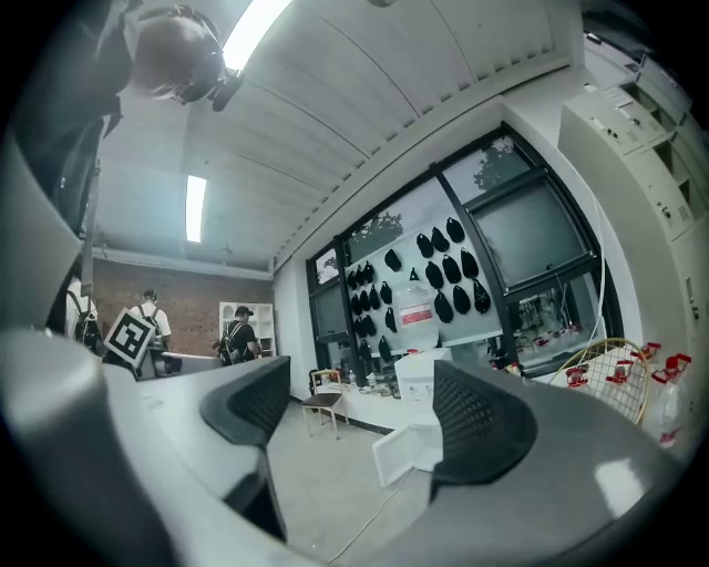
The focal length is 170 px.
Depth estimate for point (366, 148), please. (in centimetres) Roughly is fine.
161 cm.

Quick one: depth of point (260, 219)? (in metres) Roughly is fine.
2.25 m.

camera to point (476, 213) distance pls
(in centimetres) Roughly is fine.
127 cm.

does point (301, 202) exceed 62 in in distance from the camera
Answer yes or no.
Yes.

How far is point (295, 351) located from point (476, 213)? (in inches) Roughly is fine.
123 in.

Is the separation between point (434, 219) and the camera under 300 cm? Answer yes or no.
Yes.

